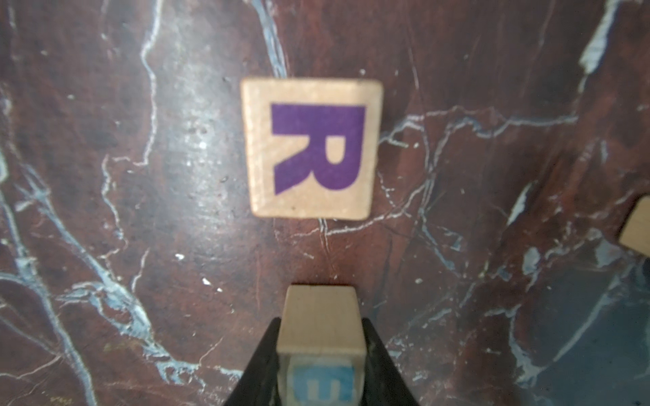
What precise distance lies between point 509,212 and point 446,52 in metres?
0.063

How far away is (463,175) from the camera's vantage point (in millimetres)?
84

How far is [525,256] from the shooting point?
0.098 meters

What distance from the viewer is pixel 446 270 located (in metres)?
0.100

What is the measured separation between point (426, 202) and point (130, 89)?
4.26 inches

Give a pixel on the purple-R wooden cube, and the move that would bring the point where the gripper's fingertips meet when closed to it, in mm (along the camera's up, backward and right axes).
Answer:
(311, 149), offset (61, 45, -2)

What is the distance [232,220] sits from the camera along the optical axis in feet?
0.295

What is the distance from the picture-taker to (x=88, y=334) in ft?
0.364

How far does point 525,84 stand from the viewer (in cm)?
7.4

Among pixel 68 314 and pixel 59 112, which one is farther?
pixel 68 314

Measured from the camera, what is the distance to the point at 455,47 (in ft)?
0.229

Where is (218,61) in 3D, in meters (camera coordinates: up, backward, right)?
(0.040, -0.070, -0.031)

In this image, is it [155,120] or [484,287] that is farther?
[484,287]

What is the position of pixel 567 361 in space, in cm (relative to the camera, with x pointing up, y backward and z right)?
(-8.1, -12.2, 13.3)

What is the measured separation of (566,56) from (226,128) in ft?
0.362

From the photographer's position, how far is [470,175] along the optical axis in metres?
0.084

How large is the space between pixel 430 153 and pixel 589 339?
132mm

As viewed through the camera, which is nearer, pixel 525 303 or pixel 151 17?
pixel 151 17
